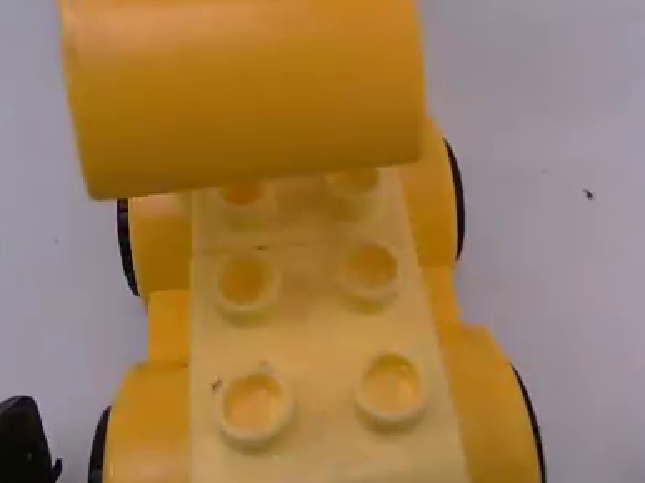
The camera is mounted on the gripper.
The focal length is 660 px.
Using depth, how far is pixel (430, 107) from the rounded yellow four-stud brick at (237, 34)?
About 11.5 cm.

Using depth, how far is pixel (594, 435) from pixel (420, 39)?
About 8.9 cm.

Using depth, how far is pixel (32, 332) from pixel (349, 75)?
About 9.7 cm.

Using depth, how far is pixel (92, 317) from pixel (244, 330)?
About 6.5 cm.

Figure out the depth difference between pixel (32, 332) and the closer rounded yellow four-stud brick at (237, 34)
About 7.2 cm.

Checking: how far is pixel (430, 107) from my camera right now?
About 16.5 cm.

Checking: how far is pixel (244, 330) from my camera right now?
About 7.8 cm.

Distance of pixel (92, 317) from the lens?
About 13.2 cm.

